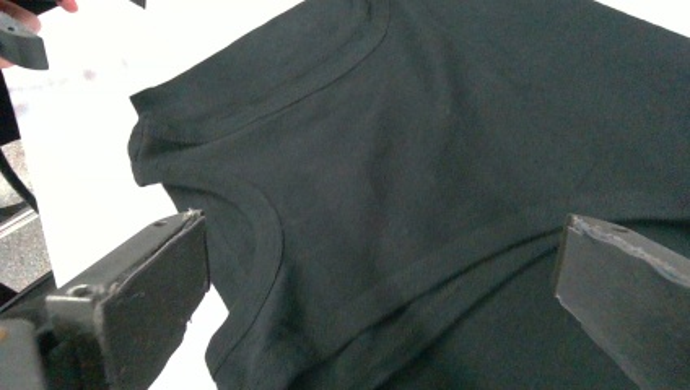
Could you estimate how far point (170, 290) is from the camera? Reply in plain English.
Looking through the camera, point (170, 290) is about 7.0 centimetres away.
How far is point (363, 319) located from point (72, 177)? Reply in plain English.
A string stretched from point (363, 319) to point (72, 177) would measure 23.9 centimetres.
closer to camera: point (417, 181) or point (594, 20)? Reply in plain English.
Looking at point (417, 181) and point (594, 20), the camera sits closer to point (417, 181).
Could you estimate how much farther point (72, 177) is from the camera than point (363, 319)? Reply in plain English.
Taking point (363, 319) as the reference, point (72, 177) is farther away by 8.8 centimetres.
How much depth separates point (606, 46) from point (414, 21)? Reply in plain English.
From the camera, point (414, 21) is more distant than point (606, 46) by 4.6 centimetres.
How much distance lies between point (594, 20) and point (170, 290), point to point? Reply in plain English.
In the real scene, point (594, 20) and point (170, 290) are separated by 31.5 centimetres, point to point.
